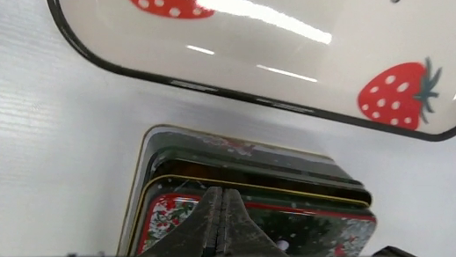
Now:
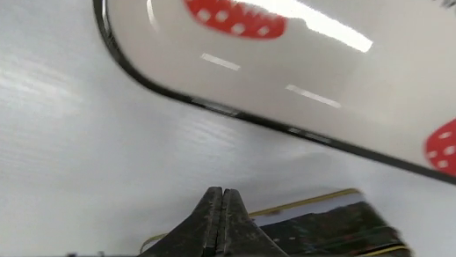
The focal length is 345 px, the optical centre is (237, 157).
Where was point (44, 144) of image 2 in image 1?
[20, 130]
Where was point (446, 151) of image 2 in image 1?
[379, 103]
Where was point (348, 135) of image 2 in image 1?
[287, 96]
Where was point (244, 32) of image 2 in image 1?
[181, 13]
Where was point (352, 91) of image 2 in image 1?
[284, 57]
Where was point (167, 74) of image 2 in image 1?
[119, 56]
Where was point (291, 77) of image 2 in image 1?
[227, 49]
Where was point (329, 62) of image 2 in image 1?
[258, 34]
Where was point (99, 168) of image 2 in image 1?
[72, 147]
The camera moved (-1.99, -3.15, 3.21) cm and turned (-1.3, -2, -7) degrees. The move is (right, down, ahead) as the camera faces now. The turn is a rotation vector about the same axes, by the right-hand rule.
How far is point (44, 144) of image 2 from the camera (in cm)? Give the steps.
Match in image 1: (20, 130)
Lens distortion: small
Corrected for the turn = (20, 130) rotated by (1.3, 2, 7) degrees = (41, 98)
Parallax in y = 98 - 144 = -46 px
Pixels from centre = 98 - 157 = -59 px
Depth = (focal length * move down - pixels from centre * move ahead) / parallax = (345 * (-3.15) - (-59) * 3.21) / (-46) = (-1086.75 - (-189.39)) / (-46) = -897.36 / (-46) = 19.5 cm
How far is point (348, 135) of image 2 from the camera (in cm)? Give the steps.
Match in image 1: (287, 96)
Lens distortion: small
Corrected for the turn = (287, 96) rotated by (1.3, 2, 7) degrees = (307, 95)
Parallax in x = 307 - 348 = -41 px
Pixels from centre = 307 - 237 = 70 px
Depth = (focal length * move right - pixels from centre * move ahead) / parallax = (345 * (-1.99) - 70 * 3.21) / (-41) = (-686.55 - 224.7) / (-41) = -911.25 / (-41) = 22.2 cm
